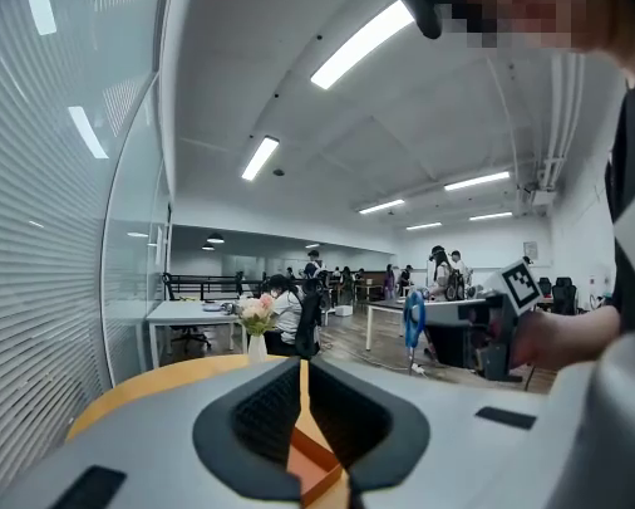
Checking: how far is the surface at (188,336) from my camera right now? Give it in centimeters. 233.4 cm
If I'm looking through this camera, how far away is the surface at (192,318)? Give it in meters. 1.463 m
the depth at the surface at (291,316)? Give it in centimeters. 185.3 cm
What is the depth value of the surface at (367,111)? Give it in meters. 2.646 m
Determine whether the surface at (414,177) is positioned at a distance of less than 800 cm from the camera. yes
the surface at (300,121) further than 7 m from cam no
